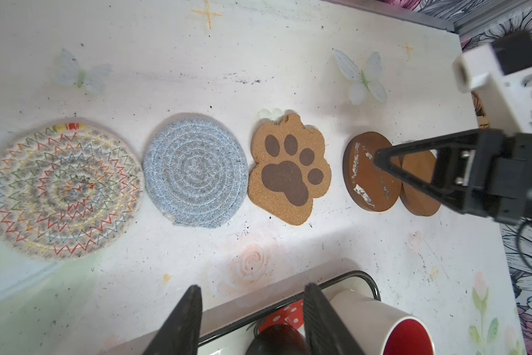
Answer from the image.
How much should the hand move in the plane at right angles to the fingers to point right at the red-lined cup?

11.7 cm to the right; 13.8 cm down.

After a 8 cm push forward along its pointing axis, is the end effector still shy of the grey-blue coaster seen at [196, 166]? Write 1 for yes and 0 for no.

1

Where does the grey-blue coaster sit, left or right, with respect to the gripper?

Left.

